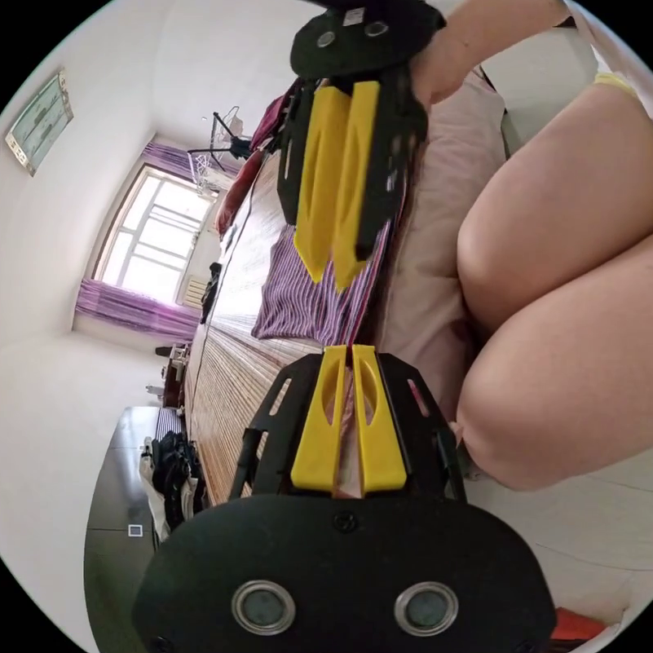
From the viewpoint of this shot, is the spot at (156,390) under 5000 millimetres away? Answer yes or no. Yes
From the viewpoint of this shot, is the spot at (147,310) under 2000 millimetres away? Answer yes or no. No
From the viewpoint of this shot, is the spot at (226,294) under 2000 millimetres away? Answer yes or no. Yes
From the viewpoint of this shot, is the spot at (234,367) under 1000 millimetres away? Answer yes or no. Yes
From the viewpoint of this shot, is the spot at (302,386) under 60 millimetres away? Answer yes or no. No
